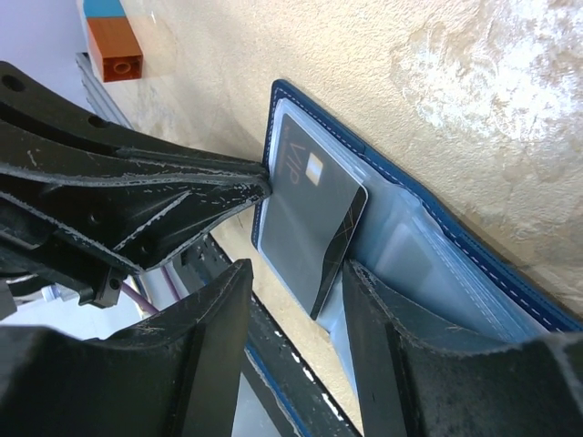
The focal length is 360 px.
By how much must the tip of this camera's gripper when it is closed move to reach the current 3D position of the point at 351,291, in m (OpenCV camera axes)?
(0.020, 0.006, -0.023)

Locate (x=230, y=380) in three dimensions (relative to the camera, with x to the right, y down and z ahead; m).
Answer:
(-0.021, 0.047, 0.107)

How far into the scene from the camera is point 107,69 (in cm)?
29.3

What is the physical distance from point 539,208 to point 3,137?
0.568ft

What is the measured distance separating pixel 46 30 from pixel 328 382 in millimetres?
579

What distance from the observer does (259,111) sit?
17.6cm

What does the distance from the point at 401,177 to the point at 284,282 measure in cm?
10.2

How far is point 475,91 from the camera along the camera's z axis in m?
0.090

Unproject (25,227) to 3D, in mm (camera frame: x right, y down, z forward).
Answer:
(-109, 1, 141)

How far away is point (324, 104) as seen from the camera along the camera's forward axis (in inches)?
5.35

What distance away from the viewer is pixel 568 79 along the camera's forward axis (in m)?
0.074

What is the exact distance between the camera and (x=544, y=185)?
84mm

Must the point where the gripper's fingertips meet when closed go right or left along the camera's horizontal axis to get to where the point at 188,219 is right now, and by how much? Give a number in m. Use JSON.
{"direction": "left", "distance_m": 0.054}

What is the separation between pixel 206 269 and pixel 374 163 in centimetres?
24.2

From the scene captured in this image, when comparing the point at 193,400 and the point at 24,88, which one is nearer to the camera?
the point at 193,400

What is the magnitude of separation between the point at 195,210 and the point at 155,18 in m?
0.163

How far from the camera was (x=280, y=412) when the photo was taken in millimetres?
277

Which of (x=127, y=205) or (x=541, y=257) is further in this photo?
(x=127, y=205)

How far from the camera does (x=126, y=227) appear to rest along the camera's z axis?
17.2cm

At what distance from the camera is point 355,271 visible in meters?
0.125

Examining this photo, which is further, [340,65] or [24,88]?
[24,88]

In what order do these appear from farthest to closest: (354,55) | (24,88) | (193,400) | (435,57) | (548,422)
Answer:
(24,88) → (354,55) → (435,57) → (193,400) → (548,422)

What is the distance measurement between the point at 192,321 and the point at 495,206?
0.083m

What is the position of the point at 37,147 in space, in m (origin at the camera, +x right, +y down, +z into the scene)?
(-0.099, -0.029, 0.135)

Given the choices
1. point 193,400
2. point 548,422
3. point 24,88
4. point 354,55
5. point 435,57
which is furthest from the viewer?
point 24,88

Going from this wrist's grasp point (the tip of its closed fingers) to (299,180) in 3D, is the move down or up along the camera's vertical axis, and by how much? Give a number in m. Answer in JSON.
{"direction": "up", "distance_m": 0.036}

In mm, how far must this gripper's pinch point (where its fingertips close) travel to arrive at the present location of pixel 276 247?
41
